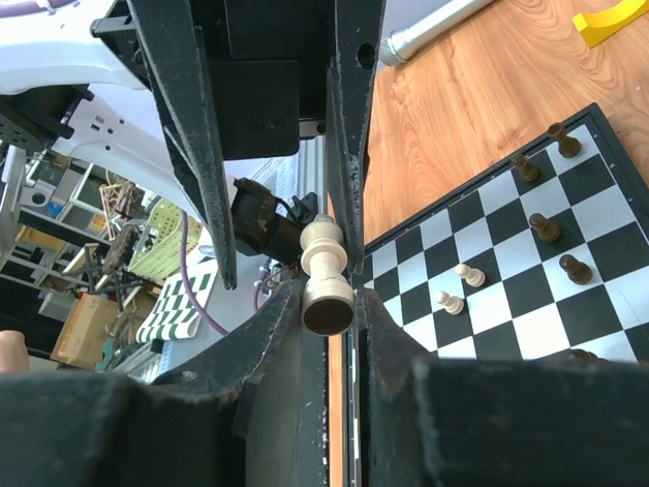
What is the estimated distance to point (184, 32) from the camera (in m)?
0.151

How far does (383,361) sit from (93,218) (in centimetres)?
444.1

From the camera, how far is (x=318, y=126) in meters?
0.218

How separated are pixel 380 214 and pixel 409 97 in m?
0.191

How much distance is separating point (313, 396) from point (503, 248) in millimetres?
280

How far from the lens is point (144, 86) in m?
0.333

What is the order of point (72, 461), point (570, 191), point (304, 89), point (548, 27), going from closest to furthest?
point (72, 461), point (304, 89), point (570, 191), point (548, 27)

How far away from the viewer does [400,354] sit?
85 mm

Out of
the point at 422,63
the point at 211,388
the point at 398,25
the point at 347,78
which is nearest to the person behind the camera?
the point at 211,388

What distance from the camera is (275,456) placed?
10.0 cm

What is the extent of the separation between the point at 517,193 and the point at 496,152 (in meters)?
0.087

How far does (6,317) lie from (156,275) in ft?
11.270

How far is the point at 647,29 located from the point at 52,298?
455.3cm

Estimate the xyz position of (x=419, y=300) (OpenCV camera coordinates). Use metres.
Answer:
(0.092, 0.055, 0.423)

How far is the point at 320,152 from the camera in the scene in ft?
2.532

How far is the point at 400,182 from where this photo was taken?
0.563 m

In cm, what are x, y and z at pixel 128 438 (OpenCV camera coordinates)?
(-1.8, 1.8, 4.2)

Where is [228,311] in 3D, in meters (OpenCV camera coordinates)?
(-0.165, 0.119, 0.783)

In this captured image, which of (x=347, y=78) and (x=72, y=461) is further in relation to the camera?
(x=347, y=78)

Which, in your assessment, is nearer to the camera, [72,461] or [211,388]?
[72,461]

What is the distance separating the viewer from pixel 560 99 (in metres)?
0.417

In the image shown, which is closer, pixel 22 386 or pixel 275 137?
pixel 22 386

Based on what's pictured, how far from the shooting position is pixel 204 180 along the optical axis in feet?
0.520
